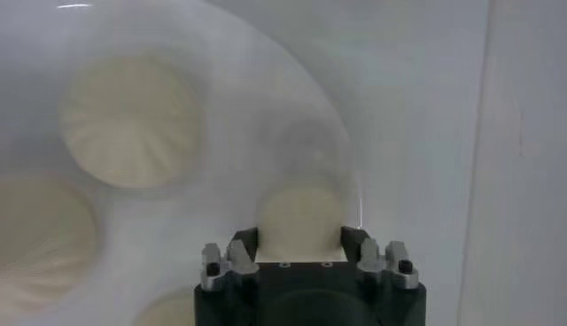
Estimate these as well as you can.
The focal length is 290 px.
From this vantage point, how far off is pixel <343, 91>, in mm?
Around 258 millimetres.

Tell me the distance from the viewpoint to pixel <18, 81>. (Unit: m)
The camera is 0.167 metres from pixel <18, 81>.

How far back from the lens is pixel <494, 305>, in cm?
The depth is 36.0 centimetres.

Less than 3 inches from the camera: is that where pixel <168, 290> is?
No.

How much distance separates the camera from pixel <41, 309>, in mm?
That's 173 millimetres.

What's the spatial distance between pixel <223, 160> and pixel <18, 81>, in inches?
My estimate is 5.0 inches.

